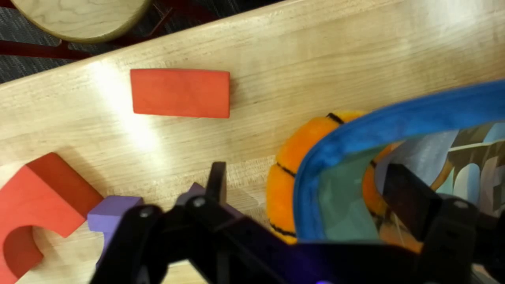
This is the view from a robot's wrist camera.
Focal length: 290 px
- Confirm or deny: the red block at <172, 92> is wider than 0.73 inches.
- yep
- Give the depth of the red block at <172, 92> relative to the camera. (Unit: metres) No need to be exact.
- 0.23 metres
